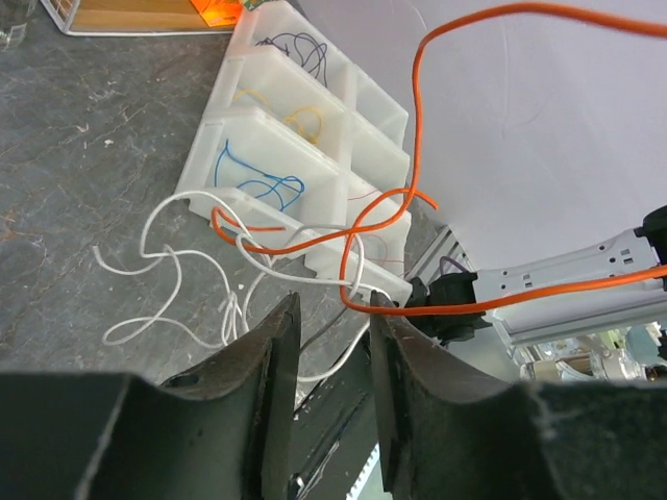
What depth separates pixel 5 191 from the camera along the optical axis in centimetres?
34.0

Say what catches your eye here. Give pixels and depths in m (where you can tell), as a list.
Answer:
- orange cable (417,116)
- tray (214,146): 0.453 m

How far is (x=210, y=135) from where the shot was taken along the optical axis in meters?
0.459

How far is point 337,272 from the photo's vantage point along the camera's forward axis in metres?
0.544

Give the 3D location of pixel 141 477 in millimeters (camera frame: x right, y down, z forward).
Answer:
(-18, 21, 37)

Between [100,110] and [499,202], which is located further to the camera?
[499,202]

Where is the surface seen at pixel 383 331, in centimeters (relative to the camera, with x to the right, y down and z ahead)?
(1.2, 2.2, 11.1)

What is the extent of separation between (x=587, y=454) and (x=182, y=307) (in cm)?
42.3

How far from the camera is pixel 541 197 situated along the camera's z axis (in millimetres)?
757

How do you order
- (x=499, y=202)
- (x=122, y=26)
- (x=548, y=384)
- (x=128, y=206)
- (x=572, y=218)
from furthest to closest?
(x=499, y=202) > (x=572, y=218) > (x=122, y=26) > (x=128, y=206) > (x=548, y=384)

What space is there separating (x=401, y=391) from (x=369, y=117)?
2.381 ft

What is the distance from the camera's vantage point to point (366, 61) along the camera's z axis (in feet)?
2.646

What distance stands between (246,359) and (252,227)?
369 mm

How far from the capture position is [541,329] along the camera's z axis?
870mm

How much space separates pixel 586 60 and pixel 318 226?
511mm

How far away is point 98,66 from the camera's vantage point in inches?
17.19

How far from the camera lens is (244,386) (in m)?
0.071

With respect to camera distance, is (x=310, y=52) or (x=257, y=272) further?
(x=310, y=52)
